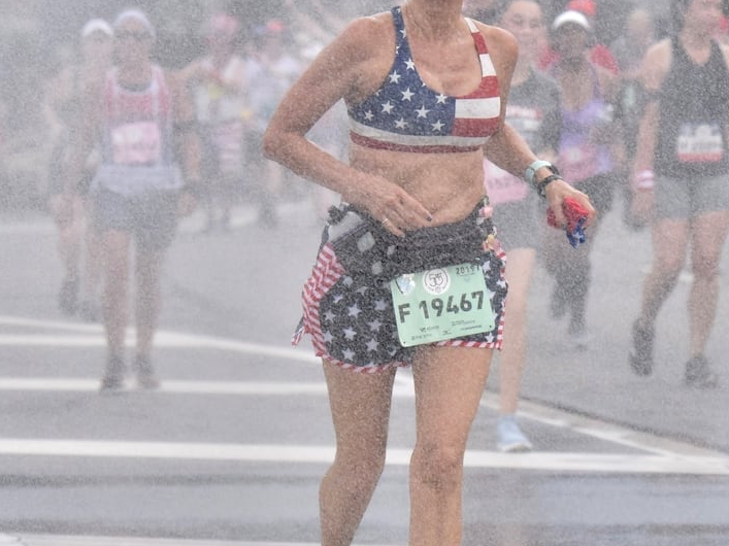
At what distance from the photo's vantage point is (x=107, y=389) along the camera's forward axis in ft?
35.6

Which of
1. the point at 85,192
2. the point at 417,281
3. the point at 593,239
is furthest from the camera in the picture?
the point at 593,239

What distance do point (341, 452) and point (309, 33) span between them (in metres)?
11.9

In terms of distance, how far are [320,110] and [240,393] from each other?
5.49 metres

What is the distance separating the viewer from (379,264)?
5234mm

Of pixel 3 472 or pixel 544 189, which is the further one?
pixel 3 472

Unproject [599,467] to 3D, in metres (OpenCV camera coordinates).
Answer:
(0.79, 0.66, 8.57)

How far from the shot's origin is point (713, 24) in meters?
11.1

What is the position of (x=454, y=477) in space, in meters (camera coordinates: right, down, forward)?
(0.18, 0.41, 5.14)

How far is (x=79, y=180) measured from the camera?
1188 cm

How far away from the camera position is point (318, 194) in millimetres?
19267

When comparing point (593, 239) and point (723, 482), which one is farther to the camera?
point (593, 239)

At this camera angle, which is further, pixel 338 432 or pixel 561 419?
pixel 561 419

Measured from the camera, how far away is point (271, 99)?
22.9 metres

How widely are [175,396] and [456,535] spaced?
5.62 meters

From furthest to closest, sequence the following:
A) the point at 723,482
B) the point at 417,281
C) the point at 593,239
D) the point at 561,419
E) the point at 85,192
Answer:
1. the point at 593,239
2. the point at 85,192
3. the point at 561,419
4. the point at 723,482
5. the point at 417,281

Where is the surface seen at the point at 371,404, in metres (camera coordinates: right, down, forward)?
(0.02, 0.27, 5.29)

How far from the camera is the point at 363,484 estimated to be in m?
5.32

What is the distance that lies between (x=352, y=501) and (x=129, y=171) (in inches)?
228

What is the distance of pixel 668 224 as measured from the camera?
1114 cm

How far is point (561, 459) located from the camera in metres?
8.74

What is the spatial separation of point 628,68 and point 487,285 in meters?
12.6

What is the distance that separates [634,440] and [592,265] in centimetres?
774
